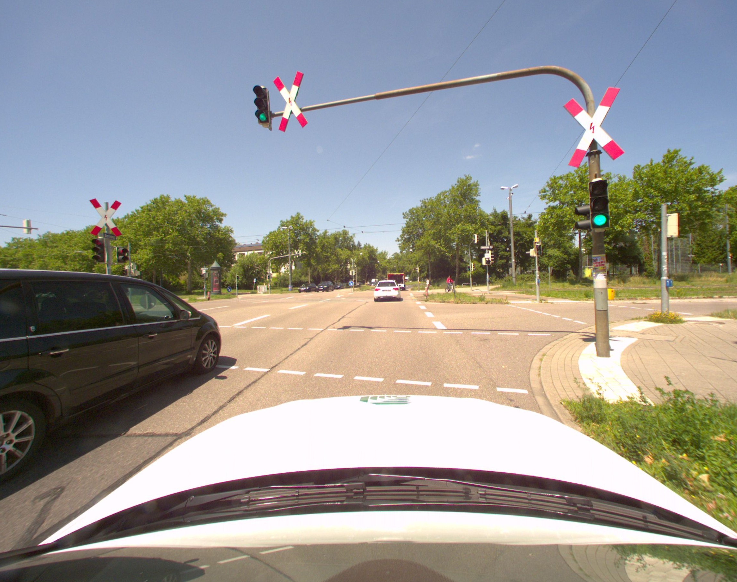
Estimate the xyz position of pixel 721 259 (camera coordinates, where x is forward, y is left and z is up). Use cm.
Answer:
(3907, -4640, 410)

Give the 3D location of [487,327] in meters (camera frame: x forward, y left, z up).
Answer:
(8.88, -3.41, -1.02)

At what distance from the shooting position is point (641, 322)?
8286 mm

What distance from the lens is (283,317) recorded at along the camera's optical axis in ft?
43.2

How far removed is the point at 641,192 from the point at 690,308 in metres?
30.3

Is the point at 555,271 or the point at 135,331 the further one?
the point at 555,271

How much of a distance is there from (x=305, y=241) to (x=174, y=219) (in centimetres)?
1989

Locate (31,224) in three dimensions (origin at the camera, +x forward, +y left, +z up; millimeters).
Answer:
(20867, 21588, 4249)

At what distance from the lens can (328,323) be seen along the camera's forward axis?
35.3ft

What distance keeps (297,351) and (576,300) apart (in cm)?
1572

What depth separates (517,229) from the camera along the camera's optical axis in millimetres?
42224

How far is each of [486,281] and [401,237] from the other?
50.0 ft

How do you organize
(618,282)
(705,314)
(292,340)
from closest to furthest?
(292,340) → (705,314) → (618,282)

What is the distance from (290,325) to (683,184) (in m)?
40.3

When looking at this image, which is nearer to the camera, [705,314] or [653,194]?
[705,314]

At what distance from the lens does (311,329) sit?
31.5 ft

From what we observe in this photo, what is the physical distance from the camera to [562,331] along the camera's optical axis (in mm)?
7821

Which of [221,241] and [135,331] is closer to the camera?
[135,331]

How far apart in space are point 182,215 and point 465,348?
52.0m

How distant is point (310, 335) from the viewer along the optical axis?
870cm

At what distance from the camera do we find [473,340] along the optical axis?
23.6 feet

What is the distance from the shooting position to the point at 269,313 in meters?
15.0

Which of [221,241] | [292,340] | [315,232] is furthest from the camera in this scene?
[315,232]
